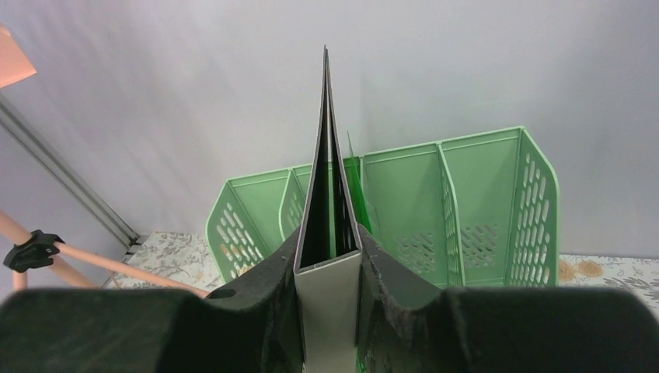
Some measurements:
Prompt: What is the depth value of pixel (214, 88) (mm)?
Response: 470 mm

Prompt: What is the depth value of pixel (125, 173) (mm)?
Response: 678 mm

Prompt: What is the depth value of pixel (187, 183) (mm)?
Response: 645 mm

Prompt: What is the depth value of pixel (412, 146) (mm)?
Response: 347 mm

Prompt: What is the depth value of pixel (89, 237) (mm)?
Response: 772 mm

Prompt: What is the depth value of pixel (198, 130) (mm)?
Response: 535 mm

